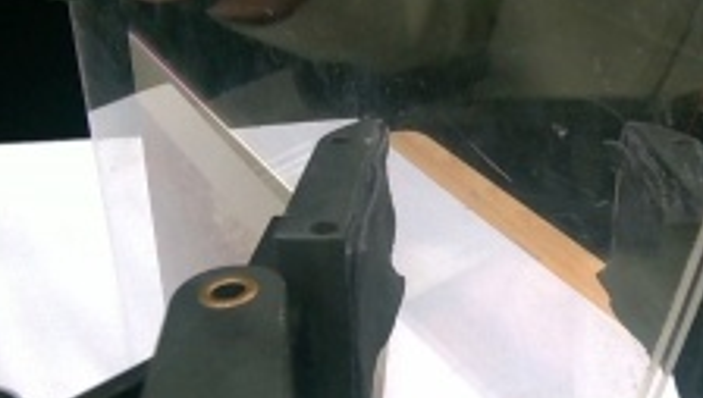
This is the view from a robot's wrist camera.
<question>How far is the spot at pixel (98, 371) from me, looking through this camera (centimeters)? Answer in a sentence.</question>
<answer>Along the camera's viewing axis, the spot at pixel (98, 371) is 40.9cm out.</answer>
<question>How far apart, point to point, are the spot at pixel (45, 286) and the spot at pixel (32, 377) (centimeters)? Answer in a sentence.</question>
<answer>A string stretched from the spot at pixel (45, 286) to the spot at pixel (32, 377) would measure 7.6cm.</answer>
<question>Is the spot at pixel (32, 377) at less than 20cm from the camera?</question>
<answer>nope</answer>
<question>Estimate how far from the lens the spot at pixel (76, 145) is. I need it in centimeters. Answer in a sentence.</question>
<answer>The spot at pixel (76, 145) lies at roughly 60.4cm from the camera.</answer>
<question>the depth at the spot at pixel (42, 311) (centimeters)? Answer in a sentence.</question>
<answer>The distance from the camera to the spot at pixel (42, 311) is 43.8cm.</answer>
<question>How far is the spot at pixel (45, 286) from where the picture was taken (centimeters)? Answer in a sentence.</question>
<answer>Looking through the camera, the spot at pixel (45, 286) is about 45.7cm away.</answer>
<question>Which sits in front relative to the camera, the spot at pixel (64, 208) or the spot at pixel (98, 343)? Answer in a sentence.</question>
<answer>Of the spot at pixel (64, 208) and the spot at pixel (98, 343), the shallower in depth is the spot at pixel (98, 343).</answer>
